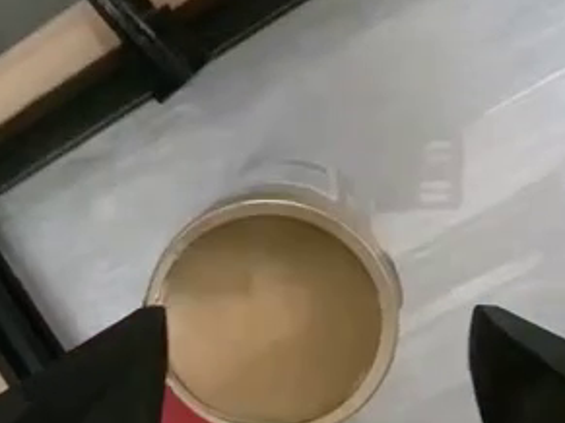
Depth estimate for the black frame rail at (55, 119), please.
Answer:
24.4 cm
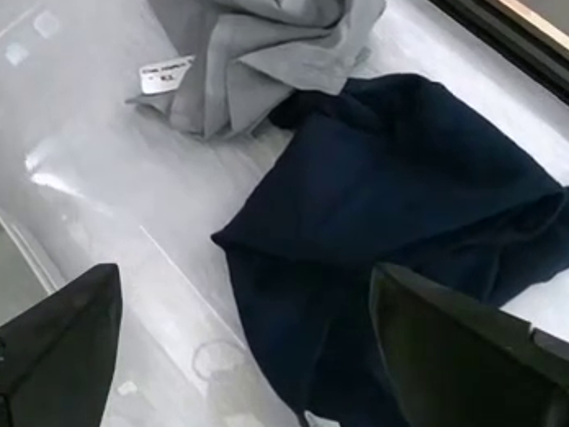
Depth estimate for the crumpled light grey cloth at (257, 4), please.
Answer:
33.9 cm
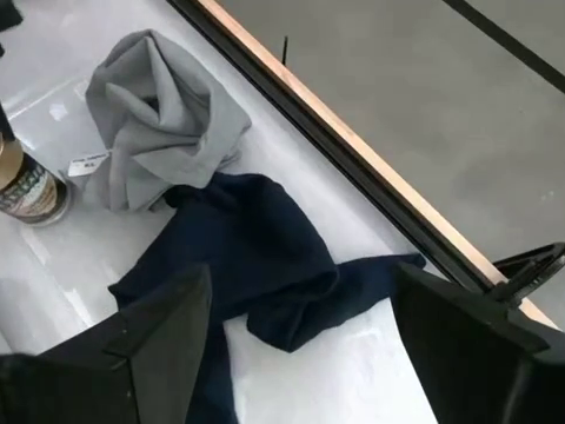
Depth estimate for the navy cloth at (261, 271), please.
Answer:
30.1 cm
